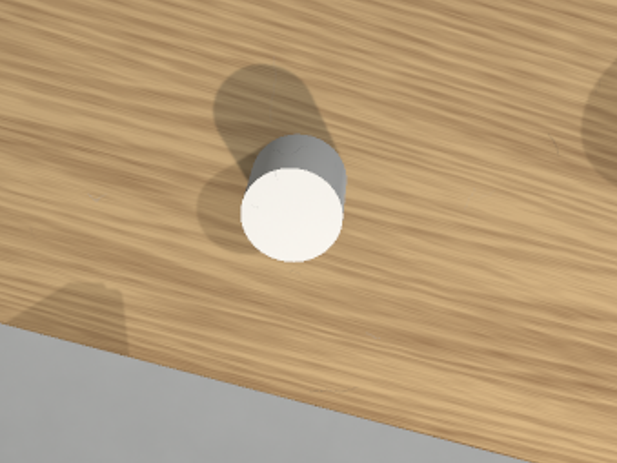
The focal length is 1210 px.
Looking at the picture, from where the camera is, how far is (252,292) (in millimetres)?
339

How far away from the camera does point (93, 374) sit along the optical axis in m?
1.359

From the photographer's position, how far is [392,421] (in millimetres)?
354

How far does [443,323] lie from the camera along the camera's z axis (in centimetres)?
33.9

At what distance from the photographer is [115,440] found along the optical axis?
4.570 ft

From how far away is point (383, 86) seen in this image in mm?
312

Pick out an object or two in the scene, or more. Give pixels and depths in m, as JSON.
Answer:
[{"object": "cap", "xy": [295, 199], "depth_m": 0.300}]

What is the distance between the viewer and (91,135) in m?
0.323

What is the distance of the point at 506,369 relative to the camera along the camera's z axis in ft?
1.129
